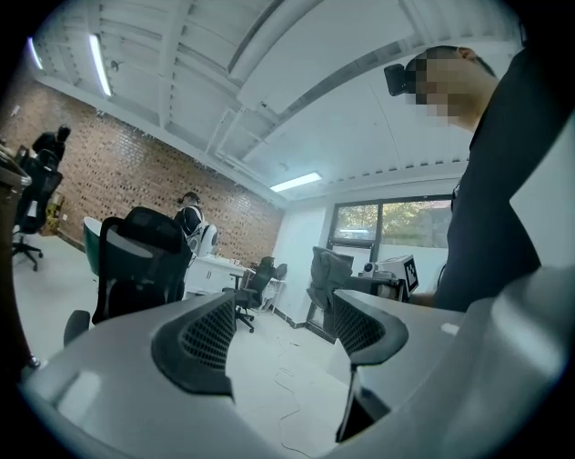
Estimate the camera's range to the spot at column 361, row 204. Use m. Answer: 2.663 meters
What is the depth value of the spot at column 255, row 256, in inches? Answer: 132.8 inches
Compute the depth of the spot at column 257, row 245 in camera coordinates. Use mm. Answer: 3415 millimeters
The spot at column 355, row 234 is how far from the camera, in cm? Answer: 256.7 centimeters
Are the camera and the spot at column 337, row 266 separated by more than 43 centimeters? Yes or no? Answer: no
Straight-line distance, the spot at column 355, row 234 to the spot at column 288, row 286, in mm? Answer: 1774 millimeters
